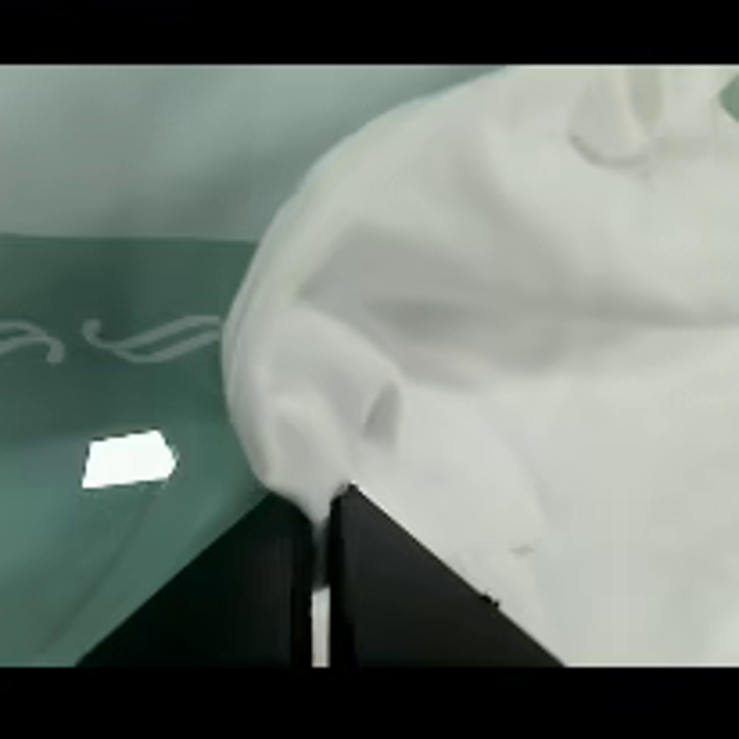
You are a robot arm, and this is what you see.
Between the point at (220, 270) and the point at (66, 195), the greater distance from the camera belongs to the point at (220, 270).
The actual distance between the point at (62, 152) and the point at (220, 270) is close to 37 mm.
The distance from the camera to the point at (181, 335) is 161 mm.
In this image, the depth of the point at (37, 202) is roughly 135 mm.
